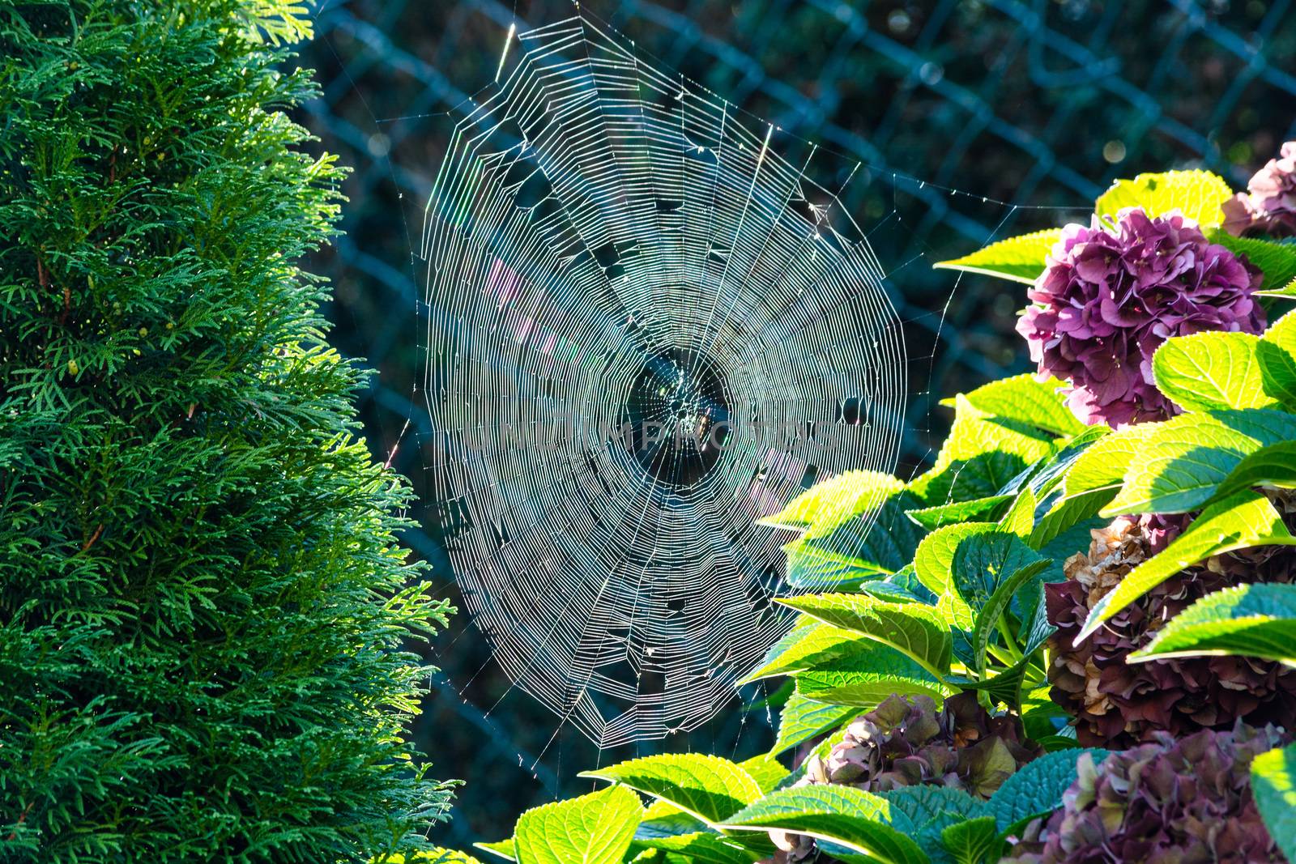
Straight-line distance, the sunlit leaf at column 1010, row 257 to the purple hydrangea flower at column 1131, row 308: 15.3 cm.
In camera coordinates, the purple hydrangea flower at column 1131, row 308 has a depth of 109.3 cm.
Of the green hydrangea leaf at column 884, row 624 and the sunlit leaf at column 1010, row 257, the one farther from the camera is the sunlit leaf.
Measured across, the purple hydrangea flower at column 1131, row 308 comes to 13.1 cm.
